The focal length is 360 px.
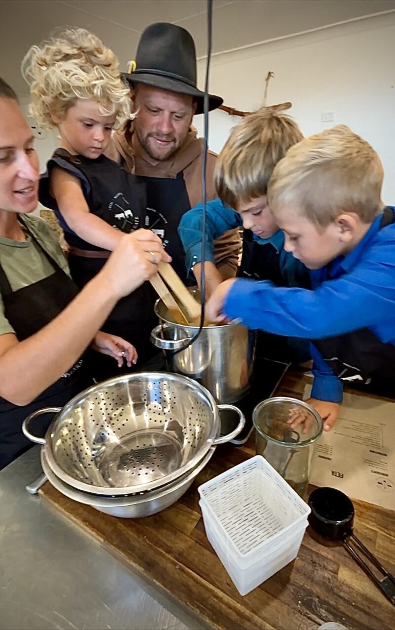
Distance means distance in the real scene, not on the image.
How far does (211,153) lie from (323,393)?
94cm

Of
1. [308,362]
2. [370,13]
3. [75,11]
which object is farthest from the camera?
[370,13]

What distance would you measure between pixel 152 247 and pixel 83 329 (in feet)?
0.57

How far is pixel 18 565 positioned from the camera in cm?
48

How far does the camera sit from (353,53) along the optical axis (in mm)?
3137

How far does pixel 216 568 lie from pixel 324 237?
51 cm

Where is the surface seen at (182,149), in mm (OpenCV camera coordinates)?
(-48, -532, 1172)

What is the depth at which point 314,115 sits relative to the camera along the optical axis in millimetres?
3533

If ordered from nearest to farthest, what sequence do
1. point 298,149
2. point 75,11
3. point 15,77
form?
point 298,149 → point 75,11 → point 15,77

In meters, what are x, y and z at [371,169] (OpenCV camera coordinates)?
(0.29, -0.24, 0.60)

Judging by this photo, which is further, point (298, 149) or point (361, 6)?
point (361, 6)

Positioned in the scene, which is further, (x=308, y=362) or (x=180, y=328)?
(x=308, y=362)

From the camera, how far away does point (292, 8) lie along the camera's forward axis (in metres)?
2.52

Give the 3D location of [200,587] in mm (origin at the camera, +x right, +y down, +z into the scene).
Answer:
(4, 323, 432)

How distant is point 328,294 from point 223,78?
13.6 feet

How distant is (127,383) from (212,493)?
0.26 metres

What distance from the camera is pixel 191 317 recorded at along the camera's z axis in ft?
2.23

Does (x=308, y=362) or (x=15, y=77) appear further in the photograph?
(x=15, y=77)

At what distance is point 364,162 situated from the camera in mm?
597

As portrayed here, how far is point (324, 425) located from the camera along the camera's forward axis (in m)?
0.66

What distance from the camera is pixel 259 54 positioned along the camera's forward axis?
3.53m

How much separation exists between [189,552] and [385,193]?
3746 mm

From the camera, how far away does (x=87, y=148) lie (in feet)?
3.04
